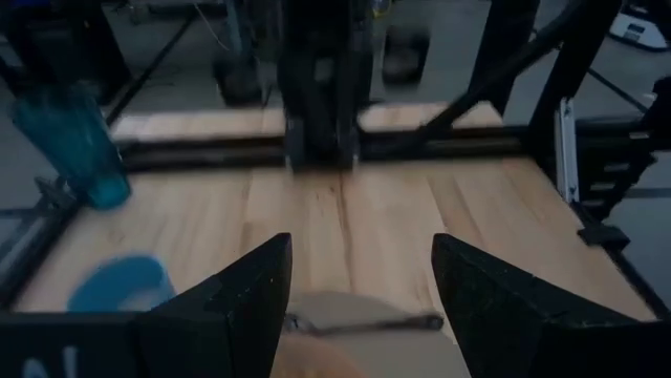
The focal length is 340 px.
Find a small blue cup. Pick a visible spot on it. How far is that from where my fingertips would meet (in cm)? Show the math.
Where the fingertips would meet: at (369, 252), depth ≈ 11.0 cm
Small blue cup: at (131, 277), depth ≈ 31.7 cm
Forward = object depth − fingertip depth = 31.7 − 11.0 = 20.7 cm
Right of the fingertips ≈ -20.4 cm
Down from the fingertips ≈ 6.1 cm
Straight-line distance = √(forward² + right² + down²) = √(20.7² + (-20.4)² + 6.1²) = 29.7 cm
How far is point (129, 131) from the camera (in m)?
0.645
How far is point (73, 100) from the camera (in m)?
0.423
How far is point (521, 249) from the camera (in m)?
0.444
